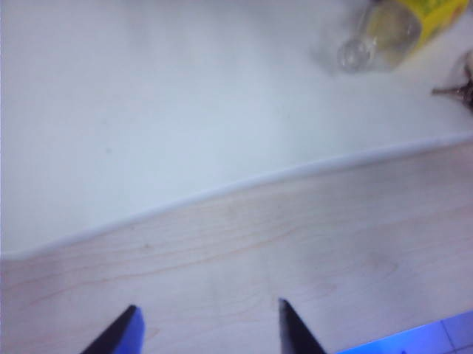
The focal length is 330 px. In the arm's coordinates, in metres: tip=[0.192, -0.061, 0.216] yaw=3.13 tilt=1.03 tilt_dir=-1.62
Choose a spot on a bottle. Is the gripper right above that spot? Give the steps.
Bottle: pixel (396, 26)
Where the gripper would land: (210, 346)
Offset right in the picture ≈ 0.159 m
Offset up in the picture ≈ 0.276 m
Picture right, in the arm's axes = (cos(yaw), sin(yaw)) = (cos(3.13), sin(3.13)) = (-1.000, 0.012)
Picture up, in the arm's axes = (-sin(yaw), cos(yaw)) = (-0.012, -1.000)
Move = offset right * picture right + offset up * picture up = 0.159 * (-1.000, 0.012) + 0.276 * (-0.012, -1.000) = (-0.162, -0.274) m
Target = tip + move = (0.192, -0.061) + (-0.162, -0.274) = (0.030, -0.335) m
Length of the move = sqrt((-0.162)^2 + (-0.274)^2) = 0.318 m
Lined up (within 0.02 m)? 0.318 >= 0.02, so no
